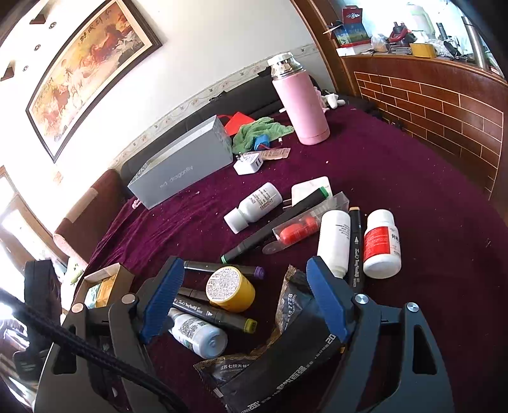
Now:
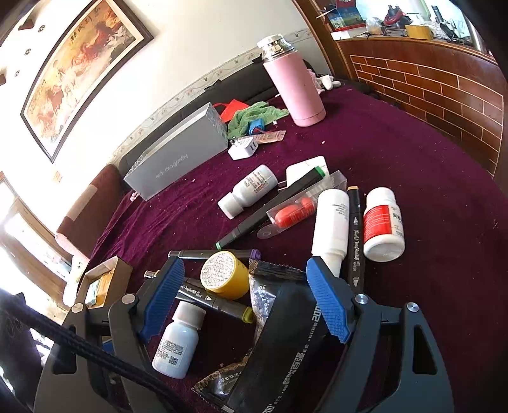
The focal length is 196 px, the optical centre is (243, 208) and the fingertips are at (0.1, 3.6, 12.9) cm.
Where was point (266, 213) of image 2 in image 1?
[272, 230]
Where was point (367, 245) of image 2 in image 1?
[367, 263]
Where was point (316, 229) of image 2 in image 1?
[319, 246]
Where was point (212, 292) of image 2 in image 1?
[216, 306]
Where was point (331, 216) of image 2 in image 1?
[333, 235]
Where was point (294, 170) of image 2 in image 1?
[299, 189]
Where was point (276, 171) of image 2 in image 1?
[281, 188]
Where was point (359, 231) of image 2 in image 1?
[360, 250]
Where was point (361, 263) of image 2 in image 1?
[361, 279]
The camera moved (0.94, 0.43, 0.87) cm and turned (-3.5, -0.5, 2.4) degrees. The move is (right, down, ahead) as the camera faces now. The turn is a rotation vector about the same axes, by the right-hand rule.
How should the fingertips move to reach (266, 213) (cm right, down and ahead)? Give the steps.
In image 1: (272, 230)
Lens distortion: small
With the camera's turn undone = (272, 230) rotated by (3.5, 0.5, -2.4) degrees = (274, 217)
Parallax in x = 274 - 266 = 8 px, too small to triangulate
Depth ~ 20.0 cm
Right of the camera = (x - centre x) * depth / focal length = (266 - 243) * 20.0 / 196 = 2.3 cm
Down from the camera = (y - centre y) * depth / focal length = (213 - 208) * 20.0 / 196 = 0.5 cm
Offset = (right, down, depth) - fingertips = (2.3, 0.5, 20.0) - (0.1, 3.6, 12.9) = (2.2, -3.1, 7.1) cm
Between the fingers? no
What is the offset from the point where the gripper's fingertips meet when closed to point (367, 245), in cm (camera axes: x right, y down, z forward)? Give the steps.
In image 1: (367, 263)
Lens distortion: too large to triangulate
Depth ~ 12.0 cm
Right of the camera ~ 9.0 cm
Down from the camera ~ 2.6 cm
Offset = (right, down, depth) - fingertips = (9.0, 2.6, 12.0) - (0.1, 3.6, 12.9) = (8.9, -1.0, -0.9) cm
Between the fingers? no
